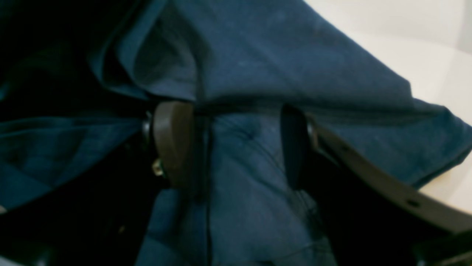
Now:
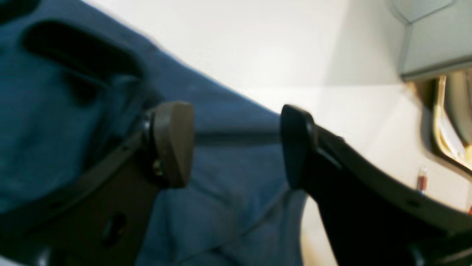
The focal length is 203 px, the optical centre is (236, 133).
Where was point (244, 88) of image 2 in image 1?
[345, 27]
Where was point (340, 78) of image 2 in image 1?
out of view
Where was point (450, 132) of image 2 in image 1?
out of view
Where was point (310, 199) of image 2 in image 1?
hidden
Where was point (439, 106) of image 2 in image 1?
out of view
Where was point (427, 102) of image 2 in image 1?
out of view
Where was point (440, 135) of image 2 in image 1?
out of view
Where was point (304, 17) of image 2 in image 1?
out of view
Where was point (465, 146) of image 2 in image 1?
out of view
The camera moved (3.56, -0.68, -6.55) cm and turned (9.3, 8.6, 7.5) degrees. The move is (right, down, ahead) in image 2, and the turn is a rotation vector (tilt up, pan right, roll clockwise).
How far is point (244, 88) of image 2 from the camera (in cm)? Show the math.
In image 1: (345, 27)
Lens distortion: small
With the camera's turn undone = (345, 27) rotated by (-9.3, -8.6, -7.5) degrees = (292, 61)
Shift in x = 292 - 244 = 48 px
Pixels from centre = 292 - 236 = 56 px
Depth = (focal length * move right - pixels from centre * move ahead) / shift = (203 * 3.56 - 56 * (-6.55)) / 48 = (722.68 - (-366.8)) / 48 = 1089.48 / 48 = 22.7 cm
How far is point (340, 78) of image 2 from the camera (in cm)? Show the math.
In image 1: out of view, so can't triangulate
Depth: about 27.7 cm
